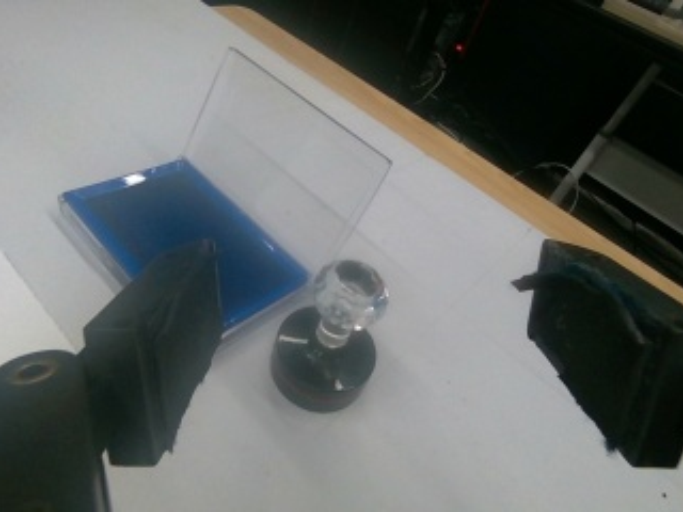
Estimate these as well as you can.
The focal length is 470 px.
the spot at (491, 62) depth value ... 1.9m
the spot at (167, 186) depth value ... 0.3m
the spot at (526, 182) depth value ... 1.8m
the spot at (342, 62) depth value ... 1.5m
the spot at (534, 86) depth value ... 1.7m
